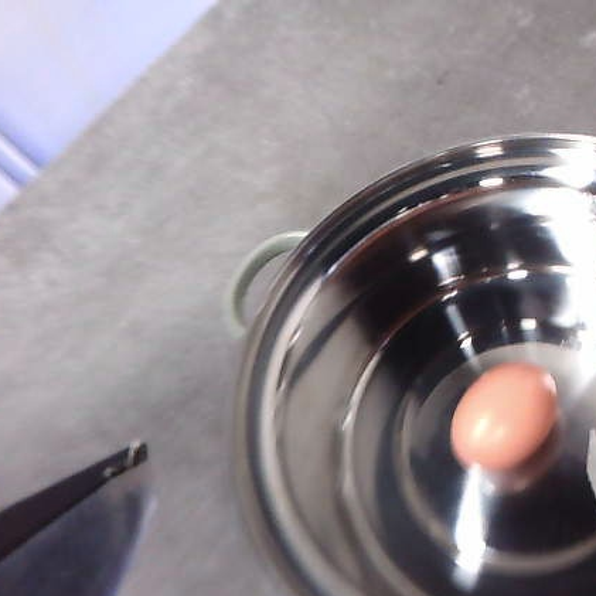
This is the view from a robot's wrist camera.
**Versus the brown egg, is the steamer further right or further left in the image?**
left

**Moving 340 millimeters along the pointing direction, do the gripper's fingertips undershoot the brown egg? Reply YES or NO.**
NO

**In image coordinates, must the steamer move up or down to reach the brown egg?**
down

